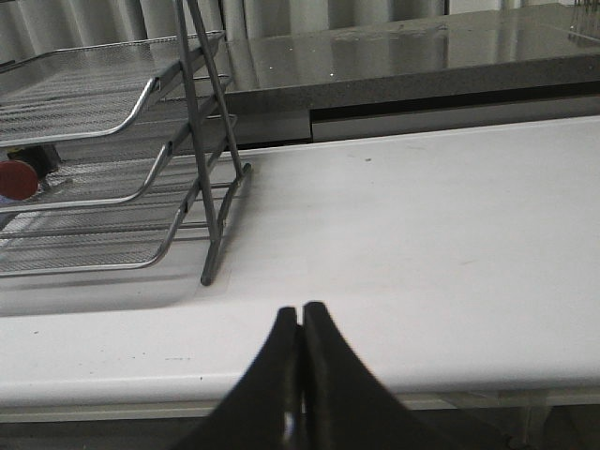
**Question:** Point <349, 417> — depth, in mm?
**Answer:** 67

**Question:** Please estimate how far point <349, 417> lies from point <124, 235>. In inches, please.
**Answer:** 20.0

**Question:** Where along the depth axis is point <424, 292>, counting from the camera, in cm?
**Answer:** 39.9

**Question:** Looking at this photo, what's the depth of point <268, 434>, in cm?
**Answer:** 6.3

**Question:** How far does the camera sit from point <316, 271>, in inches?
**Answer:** 17.5

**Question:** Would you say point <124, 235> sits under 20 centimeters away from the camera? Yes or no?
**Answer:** No

